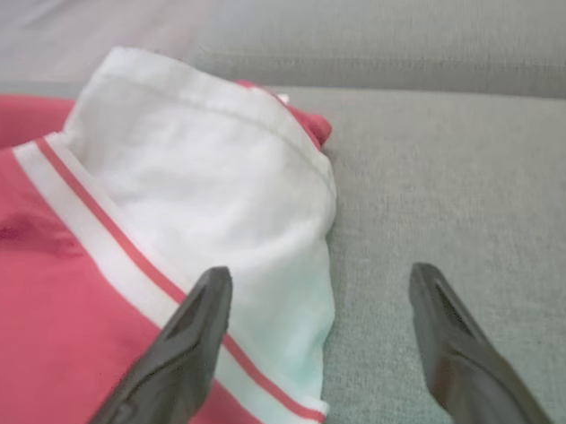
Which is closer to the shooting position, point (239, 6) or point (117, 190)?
point (117, 190)

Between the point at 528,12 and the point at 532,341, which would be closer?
the point at 532,341

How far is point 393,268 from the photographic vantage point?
18.5 centimetres

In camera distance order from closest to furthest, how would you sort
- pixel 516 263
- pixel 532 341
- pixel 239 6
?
pixel 532 341, pixel 516 263, pixel 239 6

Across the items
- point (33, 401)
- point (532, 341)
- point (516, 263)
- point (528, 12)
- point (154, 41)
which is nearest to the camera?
point (33, 401)

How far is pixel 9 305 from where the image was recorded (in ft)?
0.44

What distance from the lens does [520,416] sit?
0.06 m

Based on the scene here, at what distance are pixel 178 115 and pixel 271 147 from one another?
0.04m

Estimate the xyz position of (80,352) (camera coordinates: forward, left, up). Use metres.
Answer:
(0.116, 0.053, -0.037)

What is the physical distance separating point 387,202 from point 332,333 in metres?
0.08

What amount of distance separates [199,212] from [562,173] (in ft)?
0.64

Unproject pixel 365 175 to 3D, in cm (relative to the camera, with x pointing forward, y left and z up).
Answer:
(23.5, -4.4, 1.9)

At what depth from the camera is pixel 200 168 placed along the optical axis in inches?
6.63

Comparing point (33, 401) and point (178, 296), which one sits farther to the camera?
point (178, 296)

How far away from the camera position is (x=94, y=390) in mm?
108

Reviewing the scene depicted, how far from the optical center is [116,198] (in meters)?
0.16

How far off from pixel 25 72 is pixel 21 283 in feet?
4.60

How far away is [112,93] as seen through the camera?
0.17m

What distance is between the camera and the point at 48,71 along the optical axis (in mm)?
1314

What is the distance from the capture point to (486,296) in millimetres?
171

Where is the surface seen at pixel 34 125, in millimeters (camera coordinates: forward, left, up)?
(180, 96, 34)

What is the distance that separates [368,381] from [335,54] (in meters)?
0.39

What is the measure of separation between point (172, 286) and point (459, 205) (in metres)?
0.15
